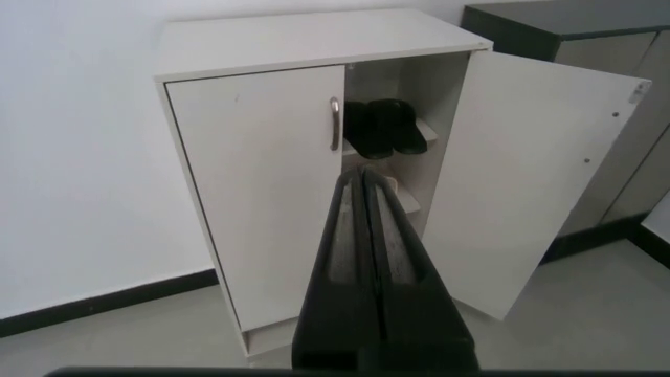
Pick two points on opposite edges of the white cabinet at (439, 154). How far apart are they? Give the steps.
Actual span ≈ 60.3 cm
Edges: (191, 193), (622, 127)
Apparent span = √((622 − 191)² + (193 − 127)²) = 436 px
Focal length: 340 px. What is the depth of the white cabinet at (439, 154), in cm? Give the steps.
Distance from the camera = focal length × actual span ÷ apparent span = 340 × 60.3 ÷ 436 = 47.0 cm
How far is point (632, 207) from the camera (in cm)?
109.5
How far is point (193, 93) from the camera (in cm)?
39.3
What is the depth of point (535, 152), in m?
0.542
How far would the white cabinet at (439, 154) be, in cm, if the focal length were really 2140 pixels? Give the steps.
Distance from the camera = focal length × actual span ÷ apparent span = 2140 × 60.3 ÷ 436 = 296.0 cm
